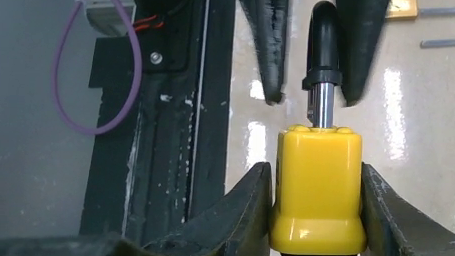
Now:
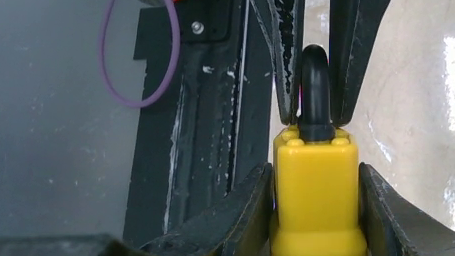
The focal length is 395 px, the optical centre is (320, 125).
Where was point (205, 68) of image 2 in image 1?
[163, 96]
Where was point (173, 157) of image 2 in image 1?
[129, 183]
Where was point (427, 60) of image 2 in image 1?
[371, 91]
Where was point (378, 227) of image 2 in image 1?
on the gripper
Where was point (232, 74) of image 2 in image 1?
[190, 102]
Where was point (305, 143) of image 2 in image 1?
moved
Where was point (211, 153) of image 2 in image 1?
[168, 179]
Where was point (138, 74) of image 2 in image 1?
[93, 102]
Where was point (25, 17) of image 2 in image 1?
out of view
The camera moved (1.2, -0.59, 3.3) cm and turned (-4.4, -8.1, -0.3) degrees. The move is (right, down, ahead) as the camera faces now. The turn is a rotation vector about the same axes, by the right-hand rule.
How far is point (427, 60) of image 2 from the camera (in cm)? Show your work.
In image 1: (371, 91)
Lens distortion: small
With the camera's turn undone = (371, 91) rotated by (4.4, 8.1, 0.3) degrees = (430, 59)
Parallax in x = 430 − 427 = 3 px, too small to triangulate
Depth by eye ≈ 39.3 cm
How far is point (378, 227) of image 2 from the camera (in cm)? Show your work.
In image 1: it moves with the camera, so can't triangulate
Depth by eye ≈ 9.6 cm
